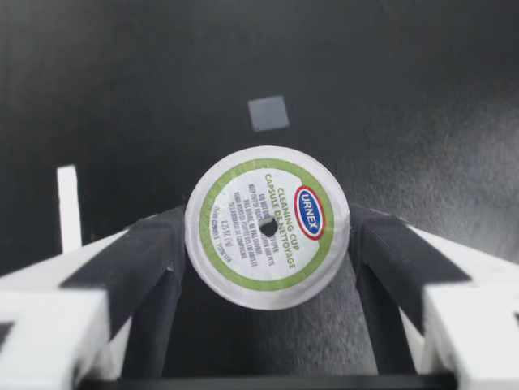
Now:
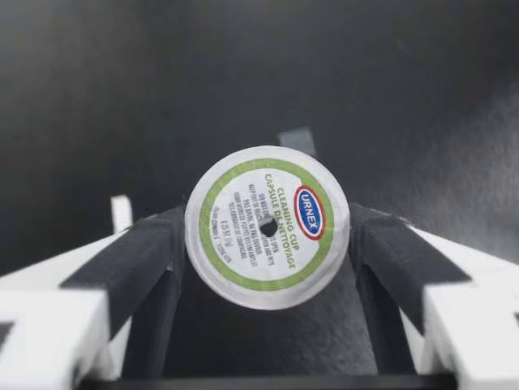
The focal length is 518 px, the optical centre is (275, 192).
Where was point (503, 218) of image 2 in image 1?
[491, 195]
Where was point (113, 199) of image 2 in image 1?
[58, 169]
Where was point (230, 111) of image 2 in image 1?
[193, 72]
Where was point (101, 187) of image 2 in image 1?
[46, 155]
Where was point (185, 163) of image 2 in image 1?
[141, 130]
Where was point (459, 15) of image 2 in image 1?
out of view
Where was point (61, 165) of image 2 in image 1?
[0, 129]
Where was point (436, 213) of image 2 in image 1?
[419, 189]
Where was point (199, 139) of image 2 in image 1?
[157, 103]
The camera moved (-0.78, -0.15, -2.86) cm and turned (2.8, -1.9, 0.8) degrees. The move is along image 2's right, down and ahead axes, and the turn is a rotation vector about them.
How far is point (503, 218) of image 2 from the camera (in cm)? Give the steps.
Match in image 1: (491, 195)
Lens distortion: small
Without the rotation = (491, 195) rotated by (-2.8, 1.9, -0.8) degrees = (512, 217)
Shift in x = 512 − 503 = 9 px, too small to triangulate
Estimated depth ≈ 27.4 cm
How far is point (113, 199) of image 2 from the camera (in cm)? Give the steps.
Match in image 1: (58, 169)
Lens distortion: small
Without the rotation = (58, 169) rotated by (-2.8, 1.9, -0.8) degrees = (78, 197)
Shift in x = 78 − 113 = -35 px
Pixels from centre = 78 − 275 = -197 px
Depth = (focal length × move right − pixels from centre × move ahead) / shift = (518 × (-0.78) − (-197) × (-2.86)) / (-35) = (-404.04 − 563.42) / (-35) = -967.46 / (-35) = 27.6 cm
